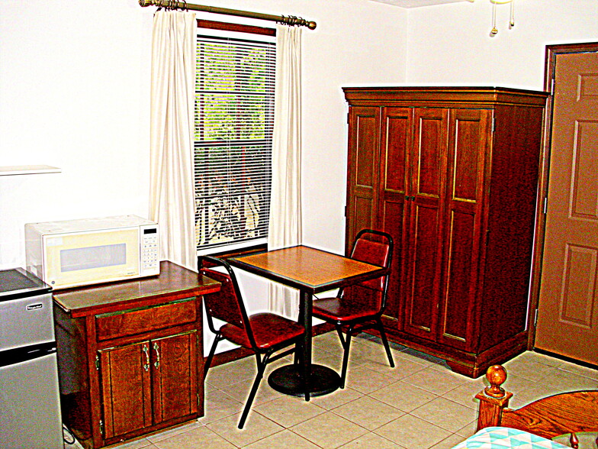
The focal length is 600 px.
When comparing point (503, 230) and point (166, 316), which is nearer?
point (166, 316)

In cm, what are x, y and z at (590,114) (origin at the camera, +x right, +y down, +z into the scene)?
(201, -75, 413)

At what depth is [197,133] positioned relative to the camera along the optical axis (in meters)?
3.91

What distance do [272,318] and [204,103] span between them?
146 centimetres

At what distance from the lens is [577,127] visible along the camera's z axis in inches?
166

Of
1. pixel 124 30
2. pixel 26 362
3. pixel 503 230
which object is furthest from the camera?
pixel 503 230

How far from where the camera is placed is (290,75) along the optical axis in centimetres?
423

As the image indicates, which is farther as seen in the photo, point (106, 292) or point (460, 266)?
point (460, 266)

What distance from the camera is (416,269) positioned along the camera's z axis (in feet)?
14.2

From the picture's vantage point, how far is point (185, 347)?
3.24 metres

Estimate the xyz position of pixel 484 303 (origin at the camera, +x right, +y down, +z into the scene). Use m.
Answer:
(1.25, 0.53, 4.04)

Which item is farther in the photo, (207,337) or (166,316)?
(207,337)

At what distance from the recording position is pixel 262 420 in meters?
3.46

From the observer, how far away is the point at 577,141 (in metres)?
4.23

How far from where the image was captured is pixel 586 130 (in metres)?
4.16

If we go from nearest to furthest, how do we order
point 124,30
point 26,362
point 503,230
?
point 26,362, point 124,30, point 503,230

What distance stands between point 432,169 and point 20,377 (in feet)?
9.27

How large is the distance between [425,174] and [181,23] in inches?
74.7

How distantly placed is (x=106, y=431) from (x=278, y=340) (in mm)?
1025

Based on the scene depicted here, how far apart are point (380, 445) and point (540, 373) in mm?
1570

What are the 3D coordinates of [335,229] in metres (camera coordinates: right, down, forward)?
(0.30, 0.04, 4.90)

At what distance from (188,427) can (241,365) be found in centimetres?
89

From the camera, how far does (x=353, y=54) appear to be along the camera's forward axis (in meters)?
4.79
